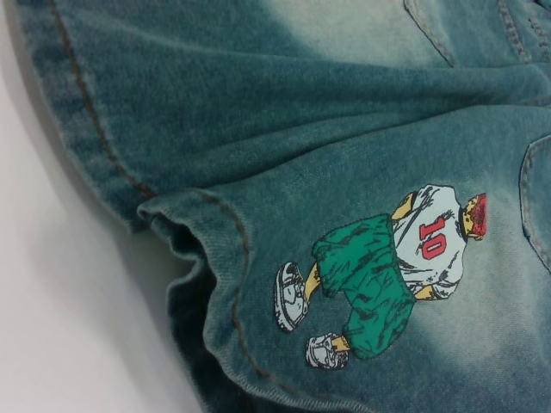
Question: Is it the case that pixel x=200, y=343 is closer to the camera than pixel x=543, y=382?
Answer: Yep

Question: Compare the depth of pixel x=272, y=389 and pixel x=312, y=86; which is closer to the camera? Reply in plain English.
Answer: Of pixel x=272, y=389 and pixel x=312, y=86, nearest the camera position is pixel x=272, y=389.

Question: Farther one, pixel x=514, y=358 or pixel x=441, y=42? Reply in plain English.
Answer: Between pixel x=441, y=42 and pixel x=514, y=358, the one that lies farther from the camera is pixel x=441, y=42.

Question: Estimate the camera's range to pixel x=251, y=69. Reply in plain English.
Answer: From the viewpoint of this photo, pixel x=251, y=69 is 21.7 cm away.

Question: how far is pixel x=514, y=358 from pixel x=543, y=382 in real life
Reply in plain English.
Answer: As the crow flies, pixel x=543, y=382 to pixel x=514, y=358 is 2.1 cm.

